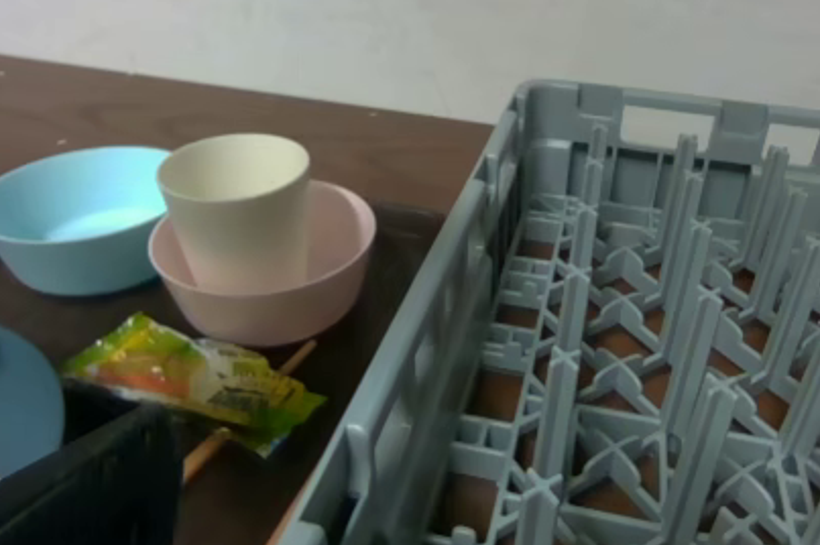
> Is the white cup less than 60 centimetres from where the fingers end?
Yes
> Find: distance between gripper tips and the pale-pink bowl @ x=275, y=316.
Approximately 26 centimetres
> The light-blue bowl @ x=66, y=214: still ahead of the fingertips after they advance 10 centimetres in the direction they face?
Yes
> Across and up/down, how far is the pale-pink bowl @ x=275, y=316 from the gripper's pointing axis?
Left: 11 centimetres, down: 11 centimetres
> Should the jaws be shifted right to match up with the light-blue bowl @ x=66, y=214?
No
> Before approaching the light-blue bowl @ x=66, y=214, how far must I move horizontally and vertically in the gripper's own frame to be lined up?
Left: 28 centimetres, down: 10 centimetres
